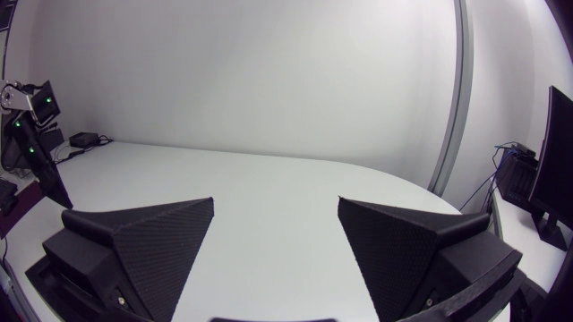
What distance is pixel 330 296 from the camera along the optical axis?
0.268 meters

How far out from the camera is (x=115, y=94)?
76.8 cm

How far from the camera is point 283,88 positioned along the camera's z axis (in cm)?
72.0

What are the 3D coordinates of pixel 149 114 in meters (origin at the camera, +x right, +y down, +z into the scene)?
(-0.600, -0.168, 0.797)

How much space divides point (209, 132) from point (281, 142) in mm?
302

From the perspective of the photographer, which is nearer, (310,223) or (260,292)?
(260,292)

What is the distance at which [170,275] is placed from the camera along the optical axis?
0.204 ft

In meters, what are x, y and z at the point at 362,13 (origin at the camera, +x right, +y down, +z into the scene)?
(0.306, -0.503, 0.581)

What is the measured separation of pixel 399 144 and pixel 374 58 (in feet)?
1.228

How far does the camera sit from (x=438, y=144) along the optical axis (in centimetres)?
74.3

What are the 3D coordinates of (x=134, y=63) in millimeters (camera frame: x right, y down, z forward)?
(-665, -404, 705)

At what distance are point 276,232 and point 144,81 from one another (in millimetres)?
836

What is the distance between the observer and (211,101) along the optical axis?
759mm

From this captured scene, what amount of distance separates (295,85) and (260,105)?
14.8cm

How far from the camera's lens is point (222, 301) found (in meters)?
0.249

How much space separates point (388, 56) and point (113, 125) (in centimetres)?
135.0

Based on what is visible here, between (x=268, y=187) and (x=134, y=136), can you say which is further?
(x=134, y=136)

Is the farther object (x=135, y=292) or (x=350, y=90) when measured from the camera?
(x=350, y=90)

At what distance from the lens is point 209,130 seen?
806 mm

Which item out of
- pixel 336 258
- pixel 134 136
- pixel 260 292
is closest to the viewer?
pixel 260 292

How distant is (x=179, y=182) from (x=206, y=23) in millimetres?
588

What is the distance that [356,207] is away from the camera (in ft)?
0.293

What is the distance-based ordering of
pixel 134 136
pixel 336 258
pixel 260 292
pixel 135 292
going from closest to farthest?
pixel 135 292, pixel 260 292, pixel 336 258, pixel 134 136
